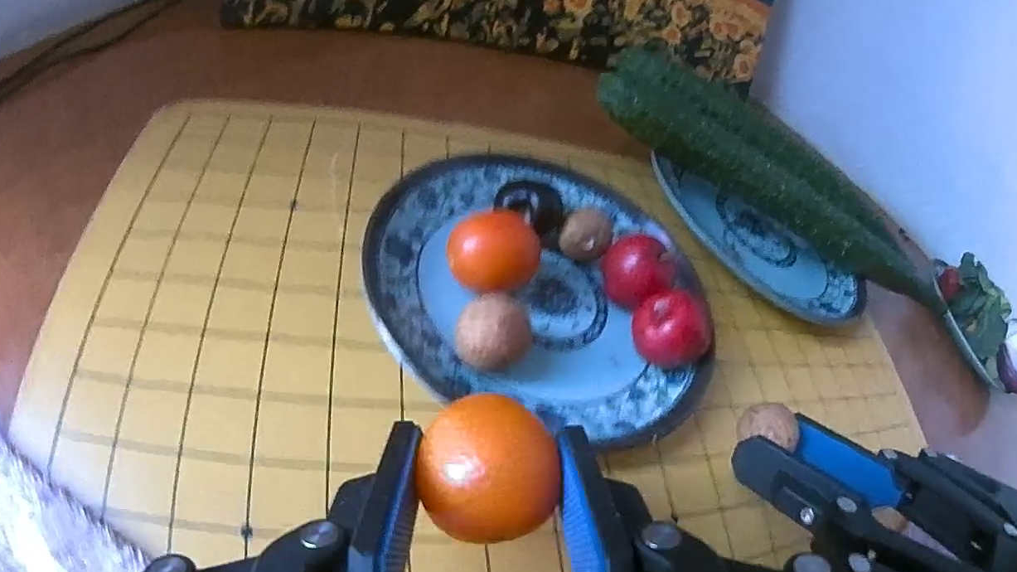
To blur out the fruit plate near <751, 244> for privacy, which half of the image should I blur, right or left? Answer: Right
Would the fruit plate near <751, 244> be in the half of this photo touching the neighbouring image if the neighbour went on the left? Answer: No
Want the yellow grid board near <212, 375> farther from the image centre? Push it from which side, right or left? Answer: Right
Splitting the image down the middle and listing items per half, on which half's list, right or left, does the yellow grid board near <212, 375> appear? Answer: Left
